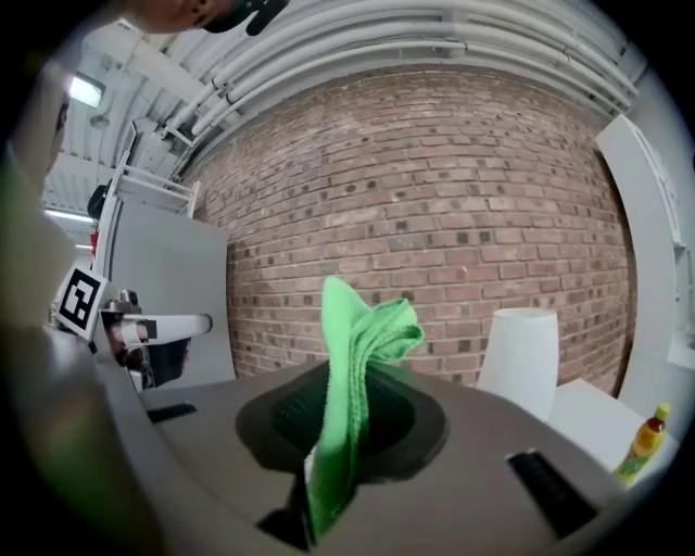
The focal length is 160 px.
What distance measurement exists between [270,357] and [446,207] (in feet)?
3.095

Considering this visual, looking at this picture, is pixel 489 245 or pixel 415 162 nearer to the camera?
pixel 489 245

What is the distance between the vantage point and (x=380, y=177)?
56.2cm

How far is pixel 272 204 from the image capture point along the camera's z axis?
27.88 inches

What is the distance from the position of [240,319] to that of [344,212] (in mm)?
723

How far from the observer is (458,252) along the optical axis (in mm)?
476

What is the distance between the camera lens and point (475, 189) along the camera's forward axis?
0.462 meters

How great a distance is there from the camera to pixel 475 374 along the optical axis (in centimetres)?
43.3

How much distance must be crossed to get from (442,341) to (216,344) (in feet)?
3.021

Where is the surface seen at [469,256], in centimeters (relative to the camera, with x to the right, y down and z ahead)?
(39.7, -6.9, 46.5)

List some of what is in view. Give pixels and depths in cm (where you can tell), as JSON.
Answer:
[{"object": "bottle", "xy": [643, 443]}, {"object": "cloth", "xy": [364, 325], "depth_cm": 11.1}]

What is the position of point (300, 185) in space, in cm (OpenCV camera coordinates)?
(-21.7, -41.7, 66.5)

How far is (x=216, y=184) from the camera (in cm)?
90.6

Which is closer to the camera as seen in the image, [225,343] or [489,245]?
[489,245]

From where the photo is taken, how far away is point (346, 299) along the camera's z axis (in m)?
0.123

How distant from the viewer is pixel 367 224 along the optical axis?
56.6cm

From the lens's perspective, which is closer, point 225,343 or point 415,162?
point 415,162

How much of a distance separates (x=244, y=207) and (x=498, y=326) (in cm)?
110.1
